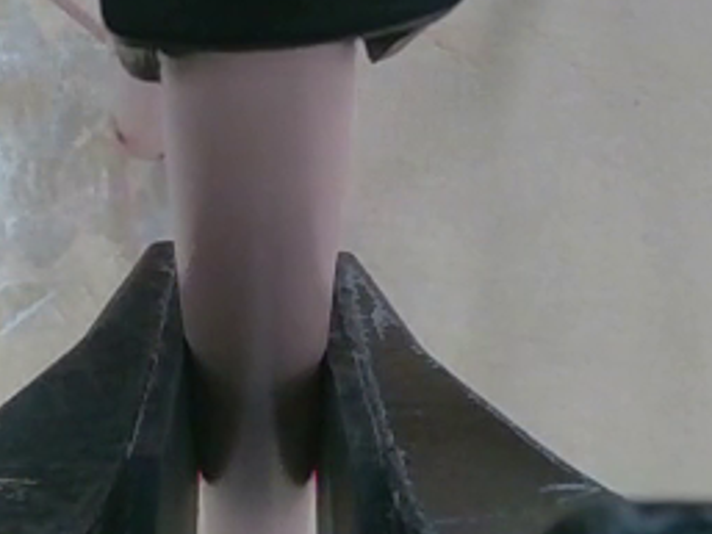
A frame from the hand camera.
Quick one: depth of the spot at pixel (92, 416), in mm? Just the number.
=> 91
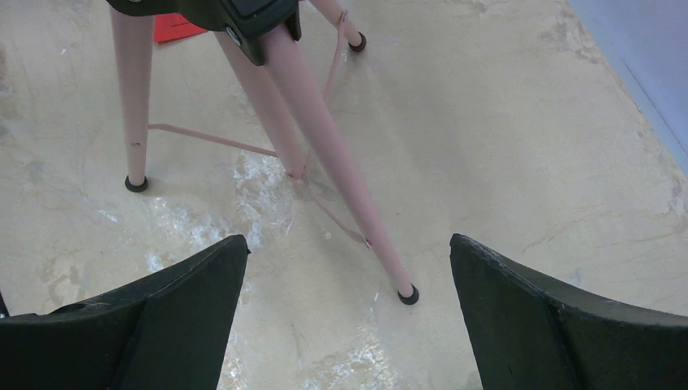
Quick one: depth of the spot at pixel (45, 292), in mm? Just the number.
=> 342
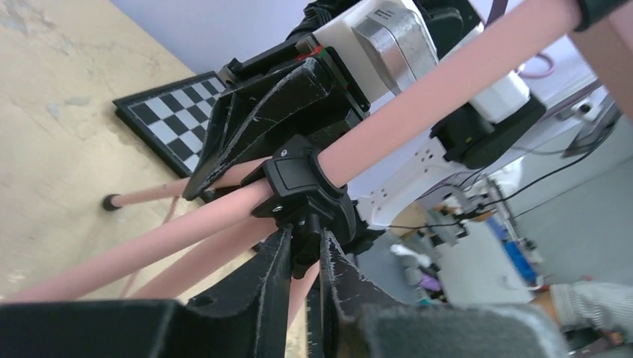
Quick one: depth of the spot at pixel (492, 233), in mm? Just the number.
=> 2646
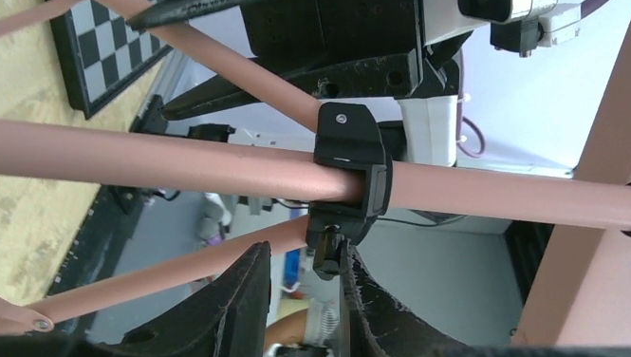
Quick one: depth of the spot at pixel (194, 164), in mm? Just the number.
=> 138
